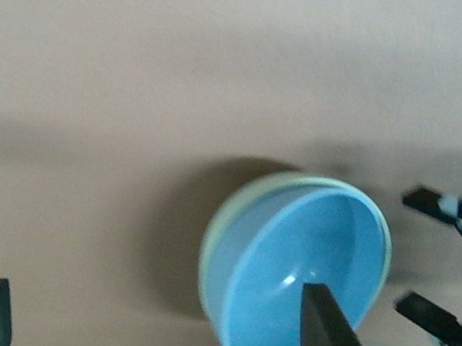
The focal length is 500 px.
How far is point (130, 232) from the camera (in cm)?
35.5
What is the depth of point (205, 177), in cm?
35.3
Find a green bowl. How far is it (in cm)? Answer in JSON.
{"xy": [215, 251], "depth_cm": 31.5}
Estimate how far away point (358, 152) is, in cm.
37.0
